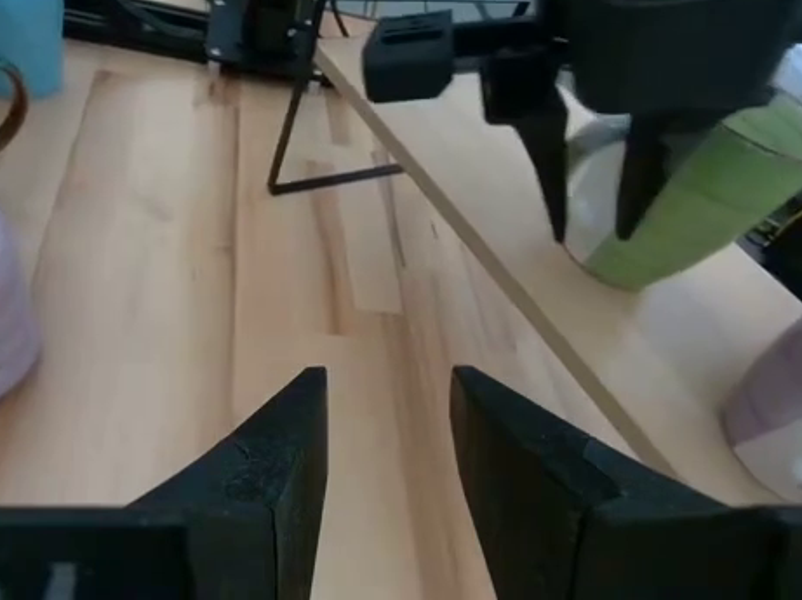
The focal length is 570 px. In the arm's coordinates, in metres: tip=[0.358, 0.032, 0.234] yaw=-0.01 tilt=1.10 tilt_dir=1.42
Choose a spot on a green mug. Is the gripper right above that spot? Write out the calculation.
Green mug: pixel (703, 193)
Spot straight below the gripper: below the picture
Offset right in the picture ≈ 0.158 m
Offset up in the picture ≈ 0.136 m
Picture right, in the arm's axes = (cos(yaw), sin(yaw)) = (cos(-0.01), sin(-0.01)) = (1.000, -0.010)
Picture up, in the arm's axes = (-sin(yaw), cos(yaw)) = (0.010, 1.000)
Move = offset right × picture right + offset up × picture up = 0.158 × (1.000, -0.010) + 0.136 × (0.010, 1.000) = (0.159, 0.134) m
Target = tip + move = (0.358, 0.032) + (0.159, 0.134) = (0.517, 0.166) m
Distance to move = √(0.159² + 0.134²) = 0.208 m
Lined up (within 0.02 m)? 0.208 ≥ 0.02, so no
